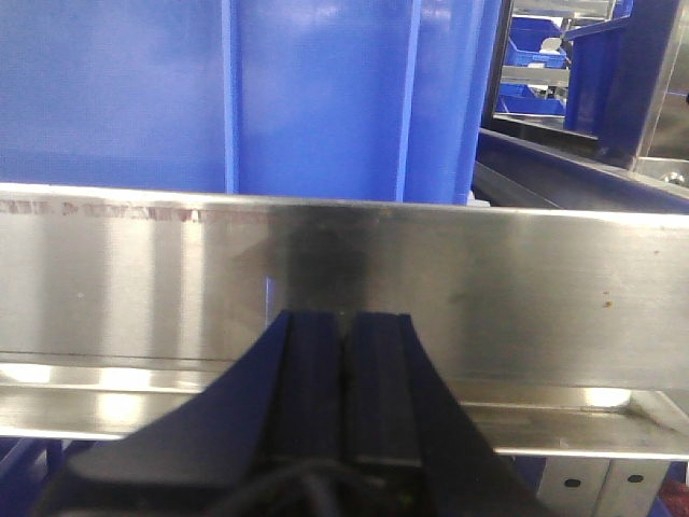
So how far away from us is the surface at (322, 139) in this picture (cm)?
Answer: 21cm from the camera.
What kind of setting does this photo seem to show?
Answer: It looks like an industrial work area with metal structures and plastic containers.
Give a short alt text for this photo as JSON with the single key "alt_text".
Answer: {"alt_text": "Dark gripper fingers in front of a worn metal ledge with blue panels behind it"}
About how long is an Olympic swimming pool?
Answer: 50 metres
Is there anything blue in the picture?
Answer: Yes, there are blue things in the picture.
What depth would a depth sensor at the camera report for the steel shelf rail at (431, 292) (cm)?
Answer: Its depth is about 20cm.
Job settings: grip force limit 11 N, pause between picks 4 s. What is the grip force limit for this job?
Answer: The grip force limit is 11 N.
